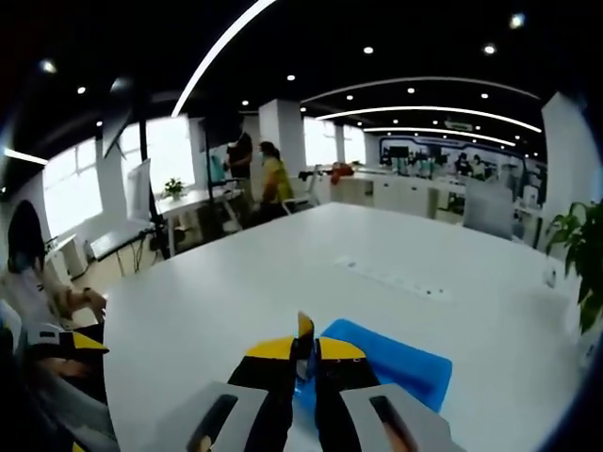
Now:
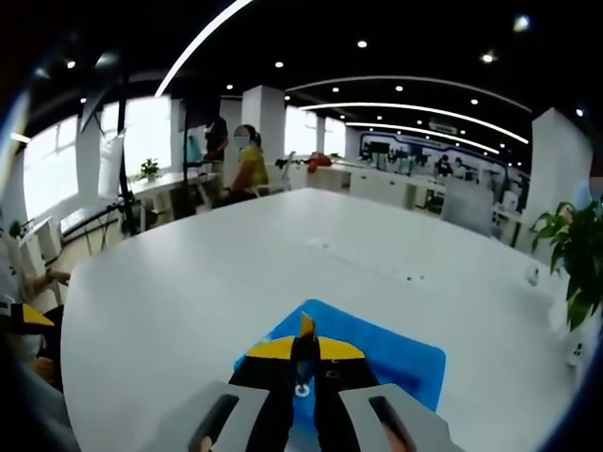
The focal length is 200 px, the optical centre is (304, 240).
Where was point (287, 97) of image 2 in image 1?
[303, 108]
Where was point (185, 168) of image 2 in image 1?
[209, 186]
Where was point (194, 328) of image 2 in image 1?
[237, 345]
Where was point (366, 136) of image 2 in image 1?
[384, 140]
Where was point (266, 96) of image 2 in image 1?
[282, 109]
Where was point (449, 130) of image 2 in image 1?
[465, 127]
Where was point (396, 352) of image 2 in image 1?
[410, 362]
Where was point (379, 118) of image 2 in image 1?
[395, 121]
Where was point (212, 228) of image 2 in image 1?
[244, 250]
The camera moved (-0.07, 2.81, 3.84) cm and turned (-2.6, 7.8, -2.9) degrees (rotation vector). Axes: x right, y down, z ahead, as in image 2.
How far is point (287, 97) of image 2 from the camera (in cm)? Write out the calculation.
Same point in image 1: (303, 108)
Lens distortion: too large to triangulate
Depth ≈ 391.6 cm
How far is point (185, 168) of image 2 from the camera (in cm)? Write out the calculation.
Same point in image 1: (209, 186)
Lens distortion: too large to triangulate
Depth ≈ 140.8 cm
